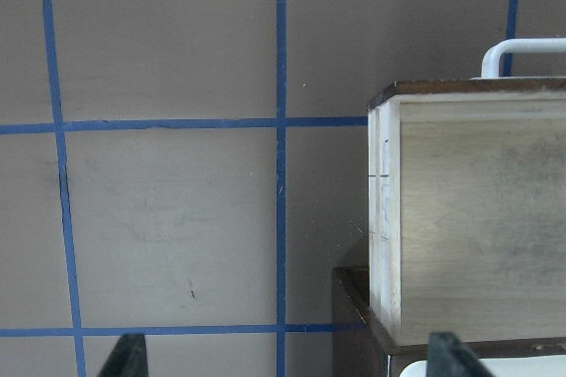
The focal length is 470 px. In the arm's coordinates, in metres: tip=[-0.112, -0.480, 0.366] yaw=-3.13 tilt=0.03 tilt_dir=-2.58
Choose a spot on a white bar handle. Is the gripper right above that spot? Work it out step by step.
White bar handle: pixel (547, 44)
Going straight down, the gripper lands at: (263, 196)
Error right in the picture: about 0.216 m
Error up in the picture: about 0.132 m
Picture right, in the arm's axes = (cos(yaw), sin(yaw)) = (cos(-3.13), sin(-3.13)) = (-1.000, -0.012)
Picture up, in the arm's axes = (-sin(yaw), cos(yaw)) = (0.012, -1.000)
Move = error right * picture right + error up * picture up = 0.216 * (-1.000, -0.012) + 0.132 * (0.012, -1.000) = (-0.214, -0.135) m
Target = tip + move = (-0.112, -0.480) + (-0.214, -0.135) = (-0.326, -0.615) m
Length of the move = sqrt((-0.214)^2 + (-0.135)^2) = 0.253 m
Lined up (within 0.02 m)? 0.253 >= 0.02, so no
